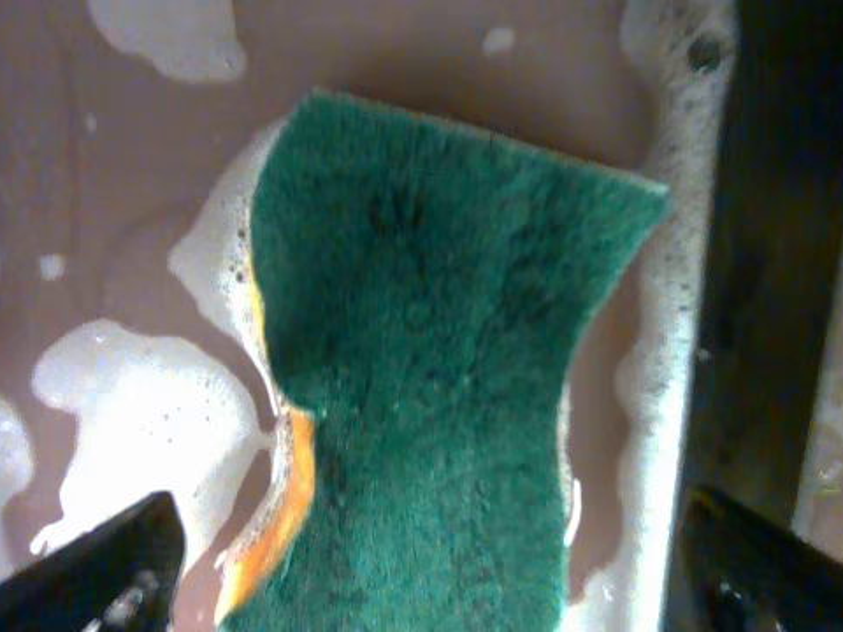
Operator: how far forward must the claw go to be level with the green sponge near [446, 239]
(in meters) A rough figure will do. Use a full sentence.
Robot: For the fingertips to be even with the green sponge near [446, 239], the arm must advance 0.02 meters.
